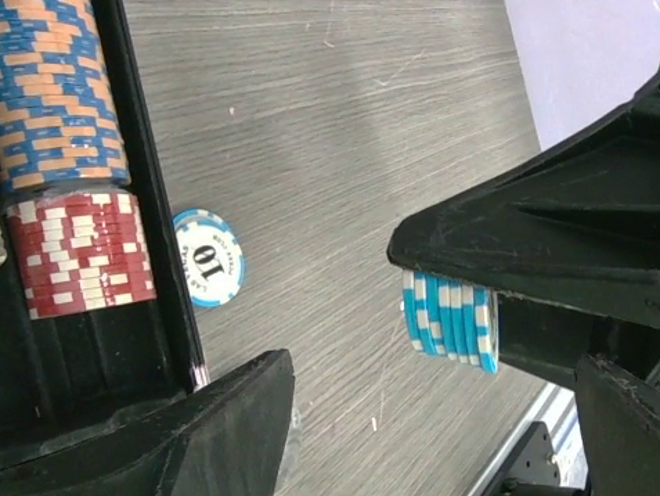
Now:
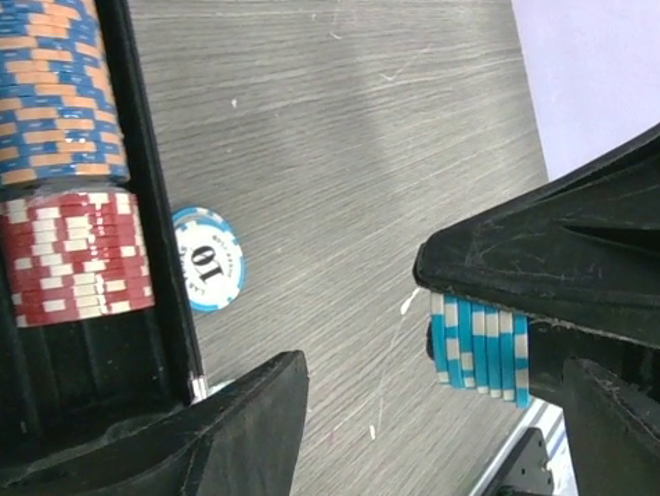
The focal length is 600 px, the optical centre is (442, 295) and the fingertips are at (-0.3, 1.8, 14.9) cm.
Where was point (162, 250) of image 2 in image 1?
[163, 246]
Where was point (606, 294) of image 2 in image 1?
[546, 266]
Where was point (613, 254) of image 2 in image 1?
[561, 232]
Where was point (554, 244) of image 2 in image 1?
[508, 225]
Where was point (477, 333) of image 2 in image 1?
[443, 304]
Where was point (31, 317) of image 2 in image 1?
[42, 310]
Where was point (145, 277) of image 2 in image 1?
[147, 272]
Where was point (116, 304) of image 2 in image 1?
[120, 296]
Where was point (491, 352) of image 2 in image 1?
[456, 321]
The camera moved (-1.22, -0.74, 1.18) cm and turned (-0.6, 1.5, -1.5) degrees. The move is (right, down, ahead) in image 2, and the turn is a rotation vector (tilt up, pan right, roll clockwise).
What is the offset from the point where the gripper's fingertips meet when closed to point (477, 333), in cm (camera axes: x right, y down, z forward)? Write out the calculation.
Match in image 1: (443, 304)
Lens distortion: small
Without the rotation = (443, 304) rotated by (0.6, -1.5, 1.5) degrees = (427, 298)
Parallax in x = 427 - 477 = -50 px
Pixels from centre = 427 - 442 = -15 px
Depth = (focal length * move right - pixels from centre * move ahead) / parallax = (600 * (-1.22) - (-15) * 1.18) / (-50) = (-732 - (-17.7)) / (-50) = -714.3 / (-50) = 14.3 cm
Right of the camera = (x - centre x) * depth / focal length = (477 - 442) * 14.3 / 600 = 0.8 cm
Down from the camera = (y - centre y) * depth / focal length = (333 - 295) * 14.3 / 600 = 0.9 cm
From the fingertips = (right, down, depth) - fingertips = (0.8, 0.9, 14.3) - (-0.3, 1.8, 14.9) = (1.1, -0.9, -0.6) cm
If I closed now, would that point be between the fingertips? maybe
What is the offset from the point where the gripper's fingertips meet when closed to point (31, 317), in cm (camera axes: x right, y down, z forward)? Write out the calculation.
Match in image 1: (42, 310)
Lens distortion: small
Without the rotation = (42, 310) rotated by (0.6, -1.5, 1.5) degrees = (19, 293)
Parallax in y = 293 - 317 = -24 px
Pixels from centre = 293 - 295 = -2 px
Depth = (focal length * move down - pixels from centre * move ahead) / parallax = (600 * (-0.74) - (-2) * 1.18) / (-24) = (-444 - (-2.36)) / (-24) = -441.64 / (-24) = 18.4 cm
Right of the camera ~ -12.8 cm
Down from the camera ~ 0.7 cm
From the fingertips = (right, down, depth) - fingertips = (-12.8, 0.7, 18.4) - (-0.3, 1.8, 14.9) = (-12.5, -1.1, 3.5) cm
If I closed now, would that point be between the fingertips? no
